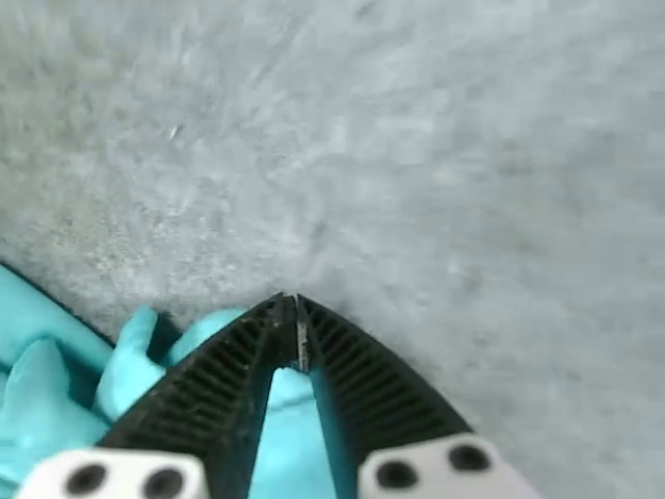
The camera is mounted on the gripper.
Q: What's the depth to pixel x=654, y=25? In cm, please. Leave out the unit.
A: 14.3
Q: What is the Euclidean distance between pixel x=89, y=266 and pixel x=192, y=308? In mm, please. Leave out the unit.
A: 39
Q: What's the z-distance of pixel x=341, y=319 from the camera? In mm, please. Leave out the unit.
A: 124
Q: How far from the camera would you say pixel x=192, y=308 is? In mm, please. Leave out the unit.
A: 179
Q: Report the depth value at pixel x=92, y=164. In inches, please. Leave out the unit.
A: 6.3
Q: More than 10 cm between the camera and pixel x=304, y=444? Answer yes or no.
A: yes
